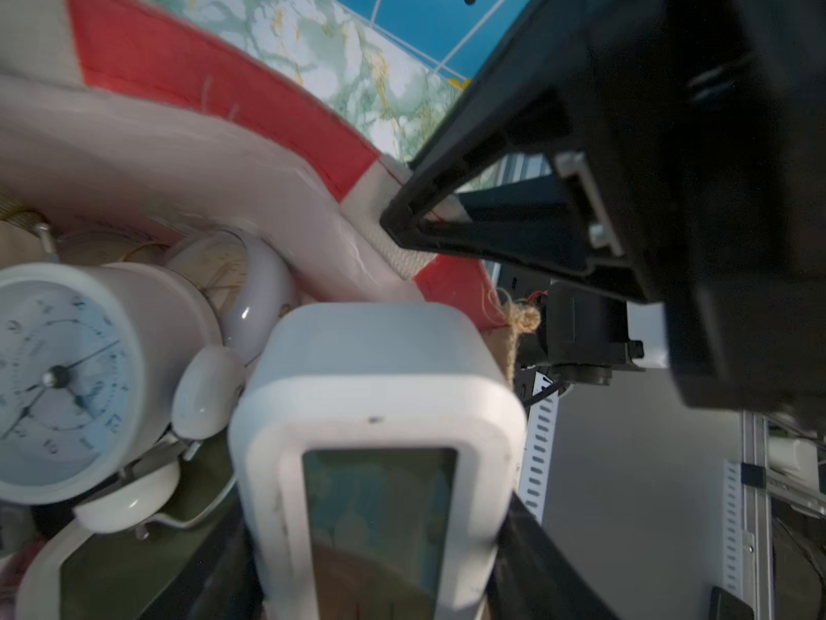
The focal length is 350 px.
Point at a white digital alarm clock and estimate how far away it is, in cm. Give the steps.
Pixel: (379, 418)
Edge pixels: (233, 461), (520, 461)
Apparent size = 520 − 233 = 287 px
True size ≈ 5.3 cm
Depth = focal length × true size / apparent size = 350 × 5.3 / 287 = 6.5 cm
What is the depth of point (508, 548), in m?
0.073
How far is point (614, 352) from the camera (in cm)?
26.7
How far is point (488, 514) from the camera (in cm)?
7.0
